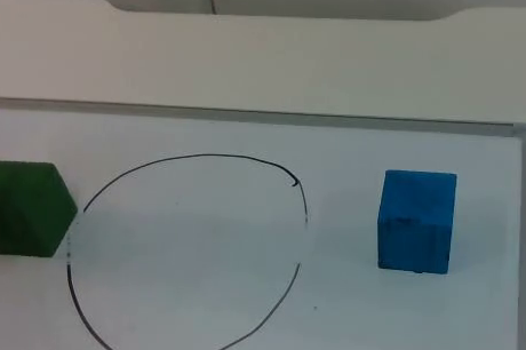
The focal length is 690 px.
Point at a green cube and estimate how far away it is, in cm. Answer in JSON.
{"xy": [30, 208], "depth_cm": 48.7}
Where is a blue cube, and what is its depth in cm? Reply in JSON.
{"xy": [417, 220], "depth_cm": 44.2}
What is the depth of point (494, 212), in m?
0.513
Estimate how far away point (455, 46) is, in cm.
67.0
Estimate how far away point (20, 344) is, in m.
0.463
